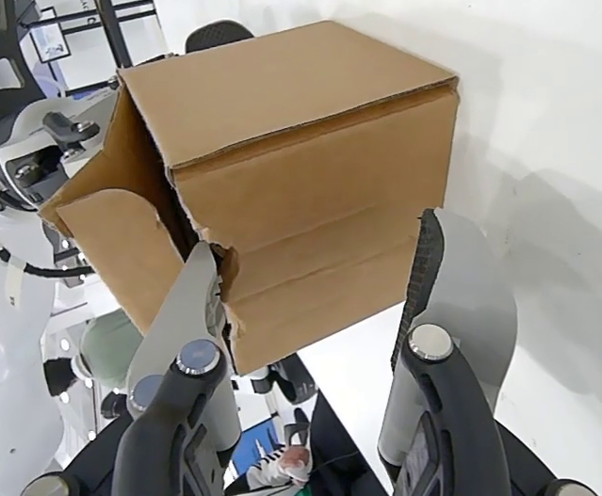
Query: How far away does the spot at pixel (471, 272) sit from the point where this was shot in inches?
Result: ~3.7 in
Query: Estimate depth: the spot at pixel (0, 200). Give it in inches.
Result: ~10.2 in
Query: Find the depth of the spot at pixel (492, 184). Give it in inches.
Result: ~4.8 in
Query: Depth to the spot at pixel (450, 8), please. Give it in inches.
Result: ~4.4 in
Query: Need depth of the spot at pixel (238, 161) from the camera. Give it in inches.
Result: ~3.9 in
